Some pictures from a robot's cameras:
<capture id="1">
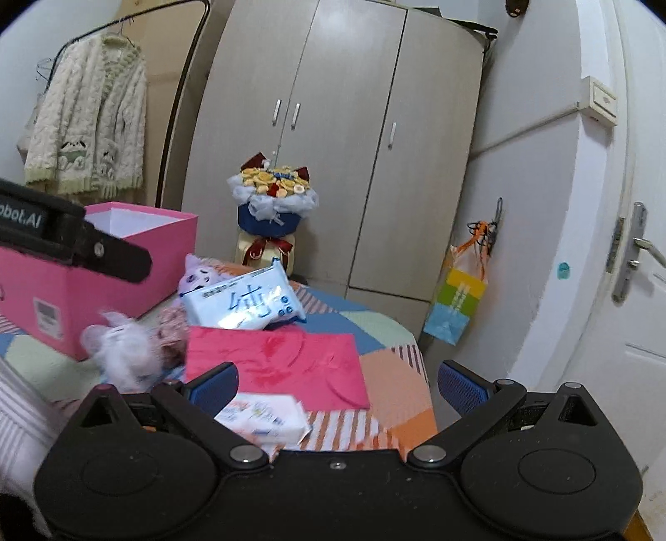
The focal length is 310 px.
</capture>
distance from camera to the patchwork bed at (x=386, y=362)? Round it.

Maybe 16 inches.

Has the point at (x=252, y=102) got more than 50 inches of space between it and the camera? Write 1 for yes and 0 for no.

0

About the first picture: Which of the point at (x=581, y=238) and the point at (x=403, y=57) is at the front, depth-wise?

The point at (x=581, y=238) is in front.

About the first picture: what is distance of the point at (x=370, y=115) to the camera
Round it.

I'd say 39 inches.

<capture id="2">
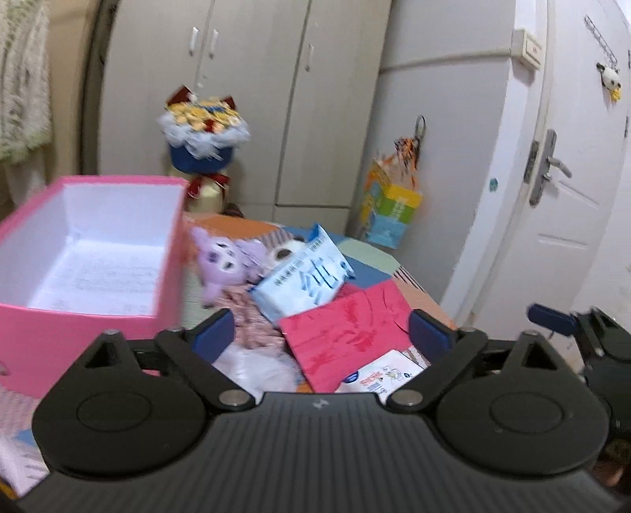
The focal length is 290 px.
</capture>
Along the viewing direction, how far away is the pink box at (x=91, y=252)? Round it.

About 13 inches.

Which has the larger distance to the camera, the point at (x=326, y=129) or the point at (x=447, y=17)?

The point at (x=326, y=129) is further away.

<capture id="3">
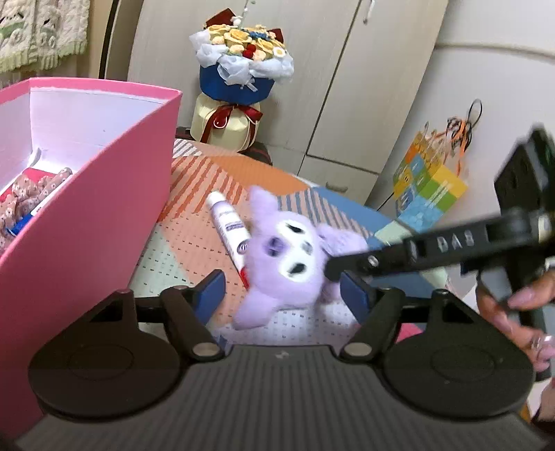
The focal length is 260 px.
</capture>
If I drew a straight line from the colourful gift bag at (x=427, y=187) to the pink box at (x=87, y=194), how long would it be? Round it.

roughly 27 inches

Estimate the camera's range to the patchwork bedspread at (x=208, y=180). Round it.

About 12 inches.

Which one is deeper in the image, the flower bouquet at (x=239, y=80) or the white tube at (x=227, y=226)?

Probably the flower bouquet.

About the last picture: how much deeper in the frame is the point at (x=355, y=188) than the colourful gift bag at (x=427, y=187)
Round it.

The point at (x=355, y=188) is farther by 19 inches.

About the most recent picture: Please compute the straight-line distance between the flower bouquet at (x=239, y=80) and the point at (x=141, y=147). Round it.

Roughly 19 inches.

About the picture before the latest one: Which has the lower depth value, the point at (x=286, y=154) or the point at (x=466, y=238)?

The point at (x=466, y=238) is nearer.

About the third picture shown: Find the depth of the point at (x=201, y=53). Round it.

Estimated at 19 inches.

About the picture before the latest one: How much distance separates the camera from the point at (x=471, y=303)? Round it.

It's roughly 32 inches from the lens.

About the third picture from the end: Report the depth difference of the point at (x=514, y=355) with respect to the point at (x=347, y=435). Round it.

13 inches farther.

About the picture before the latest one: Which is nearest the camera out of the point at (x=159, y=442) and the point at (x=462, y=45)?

The point at (x=159, y=442) is closer to the camera.

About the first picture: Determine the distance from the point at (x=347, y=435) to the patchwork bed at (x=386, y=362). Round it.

~6 inches

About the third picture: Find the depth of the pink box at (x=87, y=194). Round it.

It's 3 inches away.

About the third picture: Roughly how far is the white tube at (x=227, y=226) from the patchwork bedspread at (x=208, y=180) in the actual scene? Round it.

4 inches or so.

